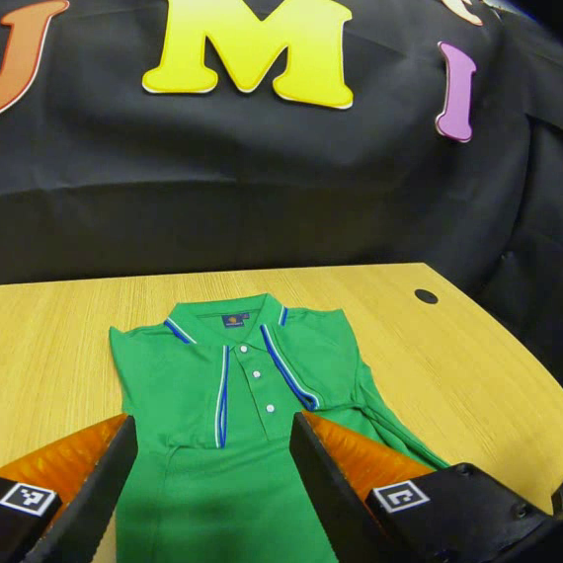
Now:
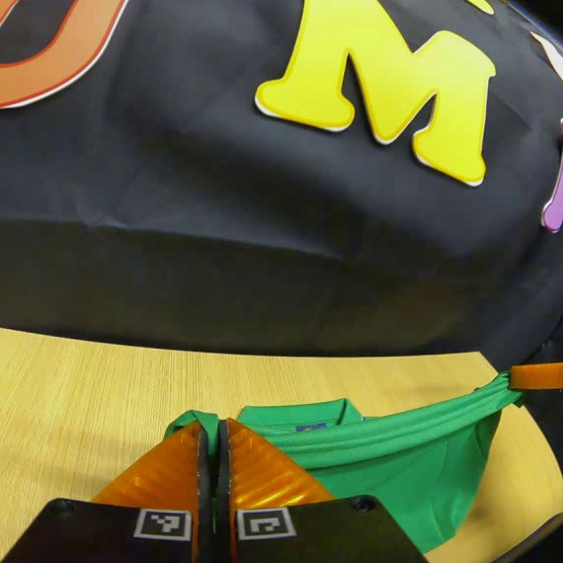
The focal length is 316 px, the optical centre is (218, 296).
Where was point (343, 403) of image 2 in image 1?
[264, 297]
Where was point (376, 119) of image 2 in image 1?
[237, 76]
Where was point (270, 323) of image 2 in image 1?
[195, 243]
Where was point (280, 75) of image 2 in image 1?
[157, 64]
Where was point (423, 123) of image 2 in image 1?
[280, 71]
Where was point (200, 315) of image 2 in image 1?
[138, 244]
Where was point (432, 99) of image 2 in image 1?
[284, 50]
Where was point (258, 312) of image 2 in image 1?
[182, 235]
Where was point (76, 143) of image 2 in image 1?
[29, 138]
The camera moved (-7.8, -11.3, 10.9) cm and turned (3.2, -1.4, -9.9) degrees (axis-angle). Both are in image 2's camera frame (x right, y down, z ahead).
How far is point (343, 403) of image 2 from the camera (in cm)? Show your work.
Same point in image 1: (264, 297)
Lens distortion: too large to triangulate
Depth by eye ≈ 35.4 cm
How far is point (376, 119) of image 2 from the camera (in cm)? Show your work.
Same point in image 1: (237, 76)
Lens distortion: too large to triangulate
Depth by eye ≈ 26.9 cm
